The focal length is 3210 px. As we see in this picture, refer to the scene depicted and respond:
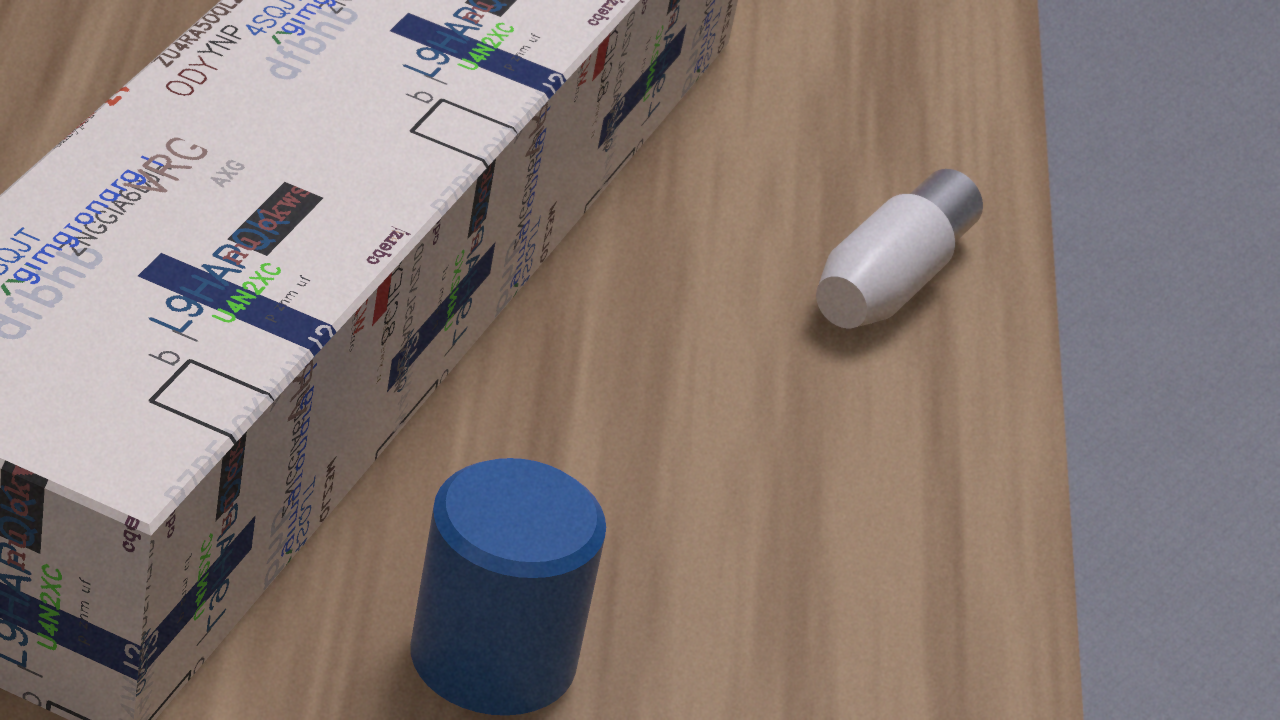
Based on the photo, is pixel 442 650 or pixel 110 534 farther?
pixel 442 650

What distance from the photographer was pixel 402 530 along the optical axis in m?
0.439

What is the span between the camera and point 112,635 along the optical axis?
389 millimetres

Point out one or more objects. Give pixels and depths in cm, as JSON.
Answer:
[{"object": "plug", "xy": [897, 250], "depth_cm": 48.5}]

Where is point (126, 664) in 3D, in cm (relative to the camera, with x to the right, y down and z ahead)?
(-6.2, 3.7, 39.1)

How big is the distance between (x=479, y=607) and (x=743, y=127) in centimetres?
14.7

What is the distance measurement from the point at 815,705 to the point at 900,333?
8.4 centimetres

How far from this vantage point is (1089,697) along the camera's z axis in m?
1.825

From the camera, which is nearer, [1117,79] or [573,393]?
[573,393]

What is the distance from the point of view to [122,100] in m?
0.440

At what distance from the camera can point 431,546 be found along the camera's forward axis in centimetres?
40.5

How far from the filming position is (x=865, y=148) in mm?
528

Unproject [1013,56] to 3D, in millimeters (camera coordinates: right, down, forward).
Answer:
(65, -53, 557)

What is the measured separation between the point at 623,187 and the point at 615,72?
2.8cm

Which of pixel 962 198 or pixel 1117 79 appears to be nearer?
pixel 962 198

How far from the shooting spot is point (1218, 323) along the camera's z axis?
2.121 meters

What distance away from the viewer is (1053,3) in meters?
2.397

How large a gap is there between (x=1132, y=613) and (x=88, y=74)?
1441 mm
